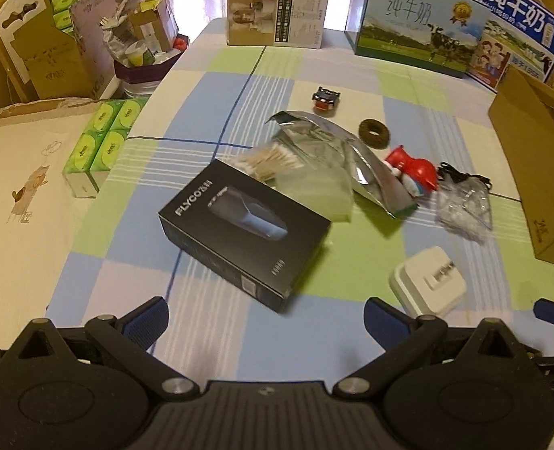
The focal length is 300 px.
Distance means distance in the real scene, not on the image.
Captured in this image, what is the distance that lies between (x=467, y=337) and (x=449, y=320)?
0.673ft

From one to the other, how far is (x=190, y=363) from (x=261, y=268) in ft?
0.32

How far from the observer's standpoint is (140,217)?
28.5 cm

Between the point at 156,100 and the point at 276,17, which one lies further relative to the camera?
the point at 276,17

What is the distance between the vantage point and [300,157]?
0.33m

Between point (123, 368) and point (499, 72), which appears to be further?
point (499, 72)

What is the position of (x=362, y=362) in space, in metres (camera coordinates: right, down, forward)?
(0.072, 0.114, 0.225)

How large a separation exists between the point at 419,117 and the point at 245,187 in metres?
0.33

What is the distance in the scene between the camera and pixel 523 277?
27.9cm

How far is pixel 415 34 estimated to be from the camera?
1.513 ft

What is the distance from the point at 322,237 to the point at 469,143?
35.4cm

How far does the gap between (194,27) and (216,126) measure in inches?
52.87

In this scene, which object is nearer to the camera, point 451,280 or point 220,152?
point 451,280

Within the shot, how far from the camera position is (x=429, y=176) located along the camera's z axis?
301 mm

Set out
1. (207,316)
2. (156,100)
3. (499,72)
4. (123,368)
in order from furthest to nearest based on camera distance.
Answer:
(499,72) > (156,100) > (207,316) > (123,368)

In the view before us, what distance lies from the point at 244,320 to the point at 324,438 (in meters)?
0.20

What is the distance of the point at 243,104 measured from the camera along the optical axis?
1.300 feet

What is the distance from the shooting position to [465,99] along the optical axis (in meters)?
0.48

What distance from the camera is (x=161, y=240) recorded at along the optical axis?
0.27 metres

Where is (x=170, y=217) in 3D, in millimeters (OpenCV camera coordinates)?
(-88, -6, 237)

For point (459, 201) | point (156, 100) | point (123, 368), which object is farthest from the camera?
point (156, 100)

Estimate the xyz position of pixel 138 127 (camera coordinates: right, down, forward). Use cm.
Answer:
(-18.4, -13.1, 35.9)

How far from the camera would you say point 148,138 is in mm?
350
